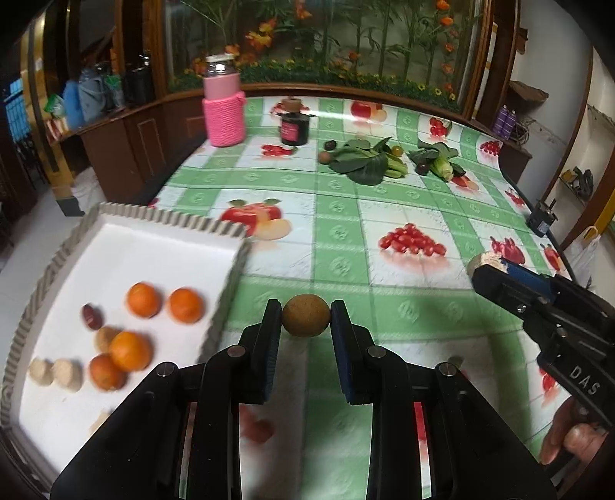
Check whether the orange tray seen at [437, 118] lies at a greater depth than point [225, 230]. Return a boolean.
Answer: Can't see any orange tray.
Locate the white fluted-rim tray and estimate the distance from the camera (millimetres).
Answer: [127, 246], 221 mm
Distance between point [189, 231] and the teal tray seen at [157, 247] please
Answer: No teal tray in view.
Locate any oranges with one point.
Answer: [144, 300]
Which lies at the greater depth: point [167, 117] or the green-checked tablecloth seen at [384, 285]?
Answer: Point [167, 117].
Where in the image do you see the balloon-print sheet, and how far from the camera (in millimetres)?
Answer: Not in the image.
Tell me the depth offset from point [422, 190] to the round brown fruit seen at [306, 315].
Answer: Approx. -240 mm.
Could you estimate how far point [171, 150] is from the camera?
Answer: Approx. 1194 mm.
